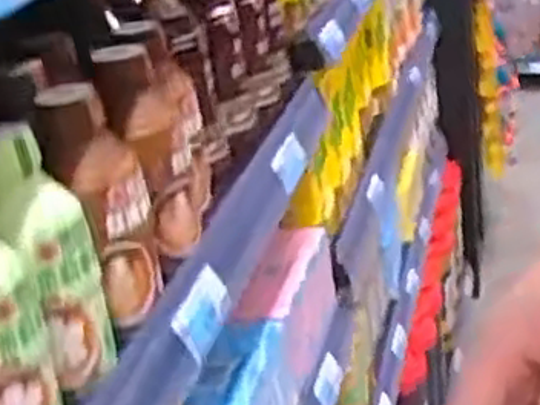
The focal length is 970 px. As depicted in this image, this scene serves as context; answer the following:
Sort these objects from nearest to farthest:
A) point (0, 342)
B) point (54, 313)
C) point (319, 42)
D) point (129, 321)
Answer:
point (0, 342) → point (54, 313) → point (129, 321) → point (319, 42)

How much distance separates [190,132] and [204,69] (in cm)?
8.3

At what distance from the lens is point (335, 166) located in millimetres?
1300

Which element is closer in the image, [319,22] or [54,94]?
[54,94]

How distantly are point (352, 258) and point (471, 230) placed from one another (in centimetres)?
113.6

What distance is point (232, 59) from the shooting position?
85.4 centimetres

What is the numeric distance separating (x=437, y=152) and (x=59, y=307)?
5.431 feet

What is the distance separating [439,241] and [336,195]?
28.00 inches

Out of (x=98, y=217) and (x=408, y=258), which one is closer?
(x=98, y=217)

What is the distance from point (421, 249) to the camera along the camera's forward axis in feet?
6.023

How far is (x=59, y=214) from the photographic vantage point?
545mm

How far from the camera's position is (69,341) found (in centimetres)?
55.8

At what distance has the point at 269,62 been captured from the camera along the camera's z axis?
0.941 meters

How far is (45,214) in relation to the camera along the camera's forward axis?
1.766ft

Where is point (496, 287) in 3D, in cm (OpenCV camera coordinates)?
(55.4, 20.8, 231.3)

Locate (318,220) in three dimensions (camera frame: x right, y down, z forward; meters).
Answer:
(0.061, 0.022, 1.190)

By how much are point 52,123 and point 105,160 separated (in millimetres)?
36

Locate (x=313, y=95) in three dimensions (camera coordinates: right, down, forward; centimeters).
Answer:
(4.8, -11.4, 103.5)

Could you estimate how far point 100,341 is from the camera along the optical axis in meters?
0.565

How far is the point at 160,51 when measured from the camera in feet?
2.450

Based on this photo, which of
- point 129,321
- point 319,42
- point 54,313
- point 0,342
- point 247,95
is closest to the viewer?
point 0,342

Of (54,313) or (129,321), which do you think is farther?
(129,321)

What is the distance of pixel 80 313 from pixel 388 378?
3.146ft
